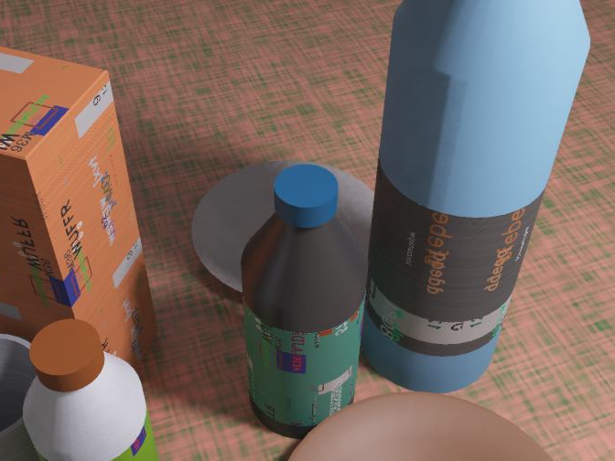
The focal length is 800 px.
Q1. What's the distance from my viewpoint to the box at pixel (34, 196)?
A1. Around 34.8 cm.

Q2. How far into the scene is the spot at (417, 456), counting from the camera?
A2. Around 46.1 cm.

Q3. Does the bottle at pixel (84, 400) fall at a range of less than 70 cm from the camera?
A3. Yep.

